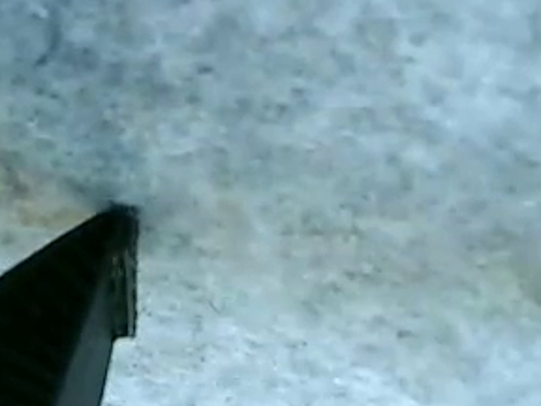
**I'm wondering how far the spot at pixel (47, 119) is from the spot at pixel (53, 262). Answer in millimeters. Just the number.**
19

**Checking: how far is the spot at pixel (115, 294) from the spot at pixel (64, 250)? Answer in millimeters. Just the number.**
10

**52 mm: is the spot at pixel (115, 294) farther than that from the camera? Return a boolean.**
True

